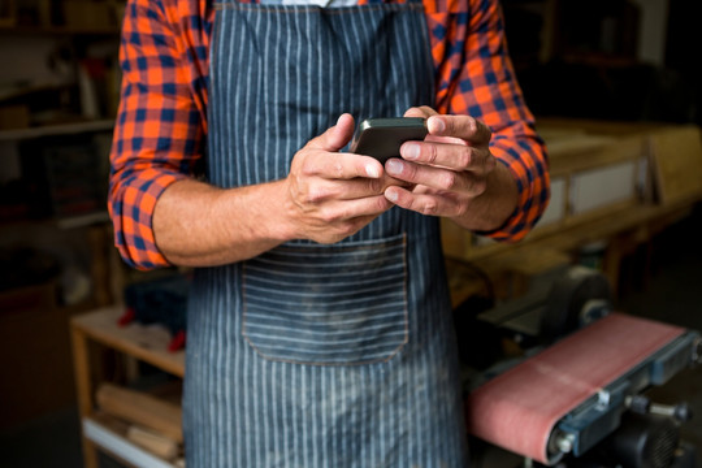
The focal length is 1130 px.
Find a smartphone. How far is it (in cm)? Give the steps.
Pixel: (386, 135)
Opposite edges: (351, 146), (425, 125)
Size in pixels = sqrt((425 - 351)^2 + (146 - 125)^2) = 77 px
Actual size: about 7.2 cm
Depth = focal length * actual size / size in pixels = 1130 * 7.2 / 77 = 105.7 cm
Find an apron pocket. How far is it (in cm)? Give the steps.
Pixel: (328, 302)
Opposite edges: (243, 311), (406, 294)
Size in pixels = sqrt((406 - 243)^2 + (311 - 294)^2) = 164 px
Actual size: about 19.5 cm
Depth = focal length * actual size / size in pixels = 1130 * 19.5 / 164 = 134.4 cm
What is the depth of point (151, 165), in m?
1.352
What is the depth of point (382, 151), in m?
1.075
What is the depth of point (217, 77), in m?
1.352
